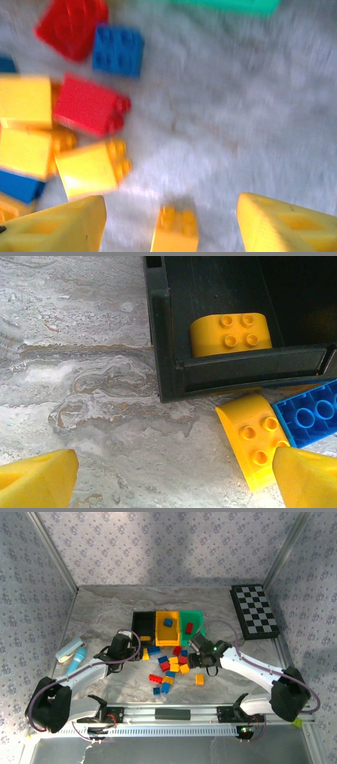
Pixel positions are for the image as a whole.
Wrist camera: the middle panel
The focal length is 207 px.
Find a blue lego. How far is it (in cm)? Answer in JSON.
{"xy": [311, 416], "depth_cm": 13.8}
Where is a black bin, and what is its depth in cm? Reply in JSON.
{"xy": [168, 361], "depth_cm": 11.4}
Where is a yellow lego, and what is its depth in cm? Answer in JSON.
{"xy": [250, 437], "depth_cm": 13.3}
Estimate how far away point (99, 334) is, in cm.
16.7
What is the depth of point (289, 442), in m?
0.134
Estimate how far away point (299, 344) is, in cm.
15.3
